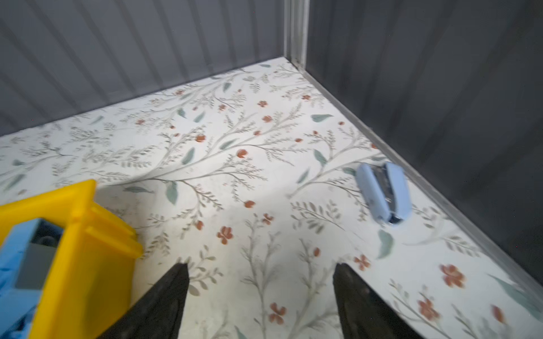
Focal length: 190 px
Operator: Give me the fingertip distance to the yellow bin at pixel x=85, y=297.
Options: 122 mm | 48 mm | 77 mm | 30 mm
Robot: 122 mm
